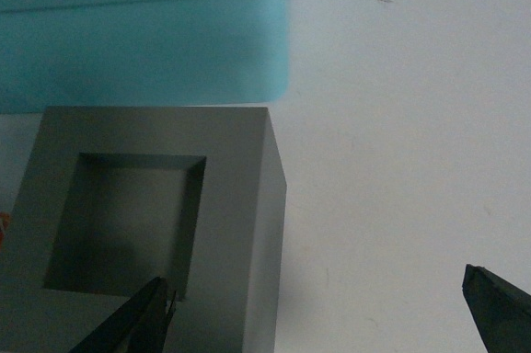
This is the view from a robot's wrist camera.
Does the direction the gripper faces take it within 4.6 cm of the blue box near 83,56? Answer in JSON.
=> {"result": false}
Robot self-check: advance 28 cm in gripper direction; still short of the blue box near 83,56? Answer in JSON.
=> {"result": false}
